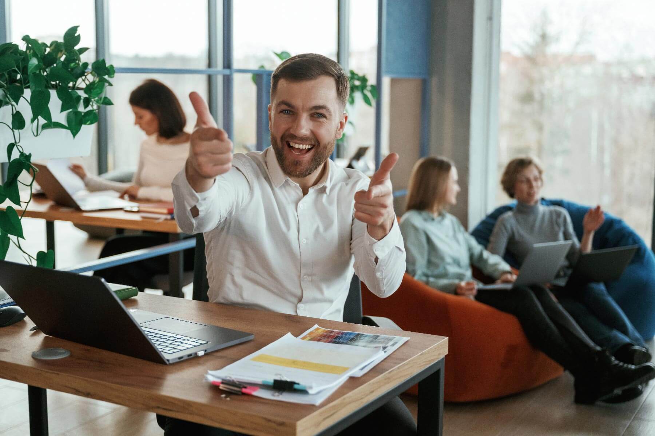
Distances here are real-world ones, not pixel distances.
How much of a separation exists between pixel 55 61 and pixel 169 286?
125 cm

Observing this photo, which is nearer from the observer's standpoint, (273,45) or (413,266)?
(413,266)

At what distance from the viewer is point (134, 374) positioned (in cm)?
128

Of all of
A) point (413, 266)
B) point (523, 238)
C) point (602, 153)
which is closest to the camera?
point (413, 266)

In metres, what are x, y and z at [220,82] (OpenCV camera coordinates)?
(-0.85, -1.08, 5.89)

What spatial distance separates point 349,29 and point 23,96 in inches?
145

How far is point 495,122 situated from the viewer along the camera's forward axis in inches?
206

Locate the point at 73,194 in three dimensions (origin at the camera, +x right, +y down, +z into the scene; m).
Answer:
(-1.12, -0.11, 3.28)

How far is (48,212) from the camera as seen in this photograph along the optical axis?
10.3ft

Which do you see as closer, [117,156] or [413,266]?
[413,266]

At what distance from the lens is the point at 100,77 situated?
224 centimetres

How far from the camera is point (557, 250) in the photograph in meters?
3.33

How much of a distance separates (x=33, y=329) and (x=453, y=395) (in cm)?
205

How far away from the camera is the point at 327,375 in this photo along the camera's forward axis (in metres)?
1.24

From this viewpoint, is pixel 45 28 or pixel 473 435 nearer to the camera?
pixel 473 435

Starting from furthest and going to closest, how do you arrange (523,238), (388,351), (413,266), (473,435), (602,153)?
(602,153), (523,238), (413,266), (473,435), (388,351)

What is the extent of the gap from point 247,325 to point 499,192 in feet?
13.2

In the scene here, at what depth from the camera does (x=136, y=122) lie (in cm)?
380

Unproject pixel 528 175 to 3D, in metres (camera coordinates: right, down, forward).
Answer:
(1.09, -0.23, 4.03)

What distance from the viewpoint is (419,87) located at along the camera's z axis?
17.2 feet

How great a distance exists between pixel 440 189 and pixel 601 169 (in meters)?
1.97

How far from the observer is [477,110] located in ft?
16.8

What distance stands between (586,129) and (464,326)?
8.03 feet
